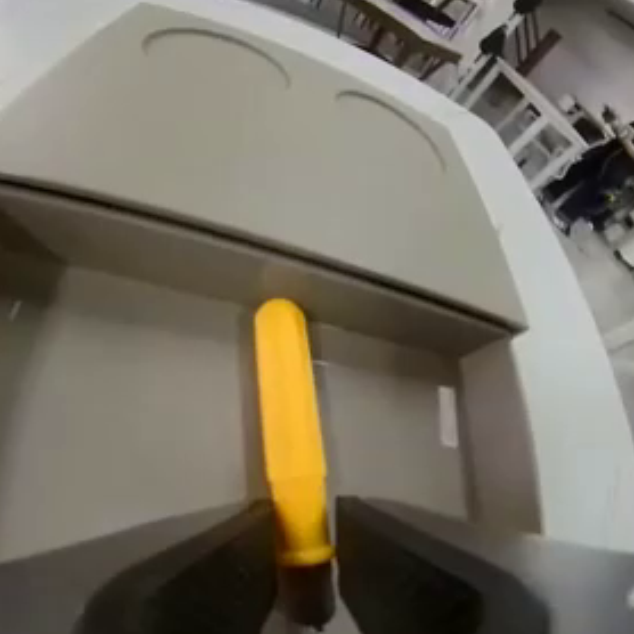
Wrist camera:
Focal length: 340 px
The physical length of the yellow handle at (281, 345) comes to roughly 10 centimetres.
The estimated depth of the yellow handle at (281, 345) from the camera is 13 centimetres.
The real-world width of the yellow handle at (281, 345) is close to 2 centimetres.
